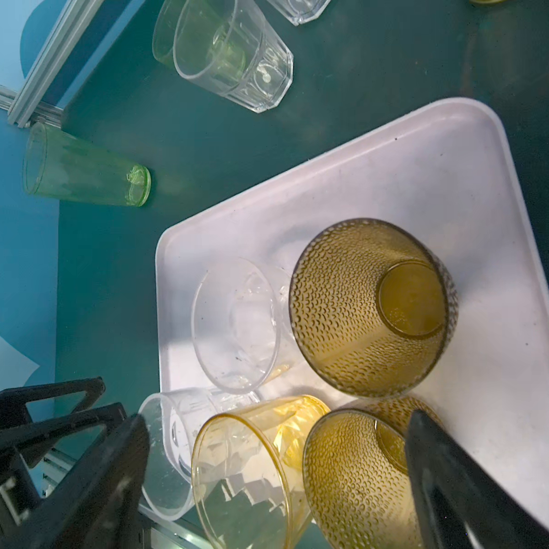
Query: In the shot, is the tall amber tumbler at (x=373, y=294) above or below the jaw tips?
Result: above
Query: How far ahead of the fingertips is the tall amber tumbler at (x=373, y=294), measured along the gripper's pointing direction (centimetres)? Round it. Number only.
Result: 12
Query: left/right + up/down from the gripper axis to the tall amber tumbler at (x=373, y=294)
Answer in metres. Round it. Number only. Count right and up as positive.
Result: 0.07, -0.03
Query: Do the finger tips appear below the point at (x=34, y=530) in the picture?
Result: no
